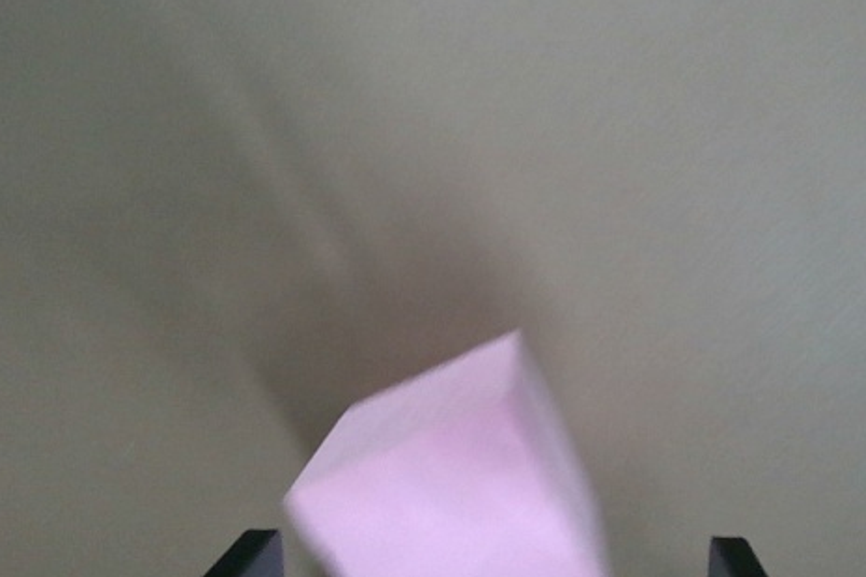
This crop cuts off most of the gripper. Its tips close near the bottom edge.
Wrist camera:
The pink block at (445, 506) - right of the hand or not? No
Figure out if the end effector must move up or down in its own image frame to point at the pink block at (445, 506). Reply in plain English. Move the hand up.
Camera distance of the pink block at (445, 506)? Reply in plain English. That's 16.2 cm.
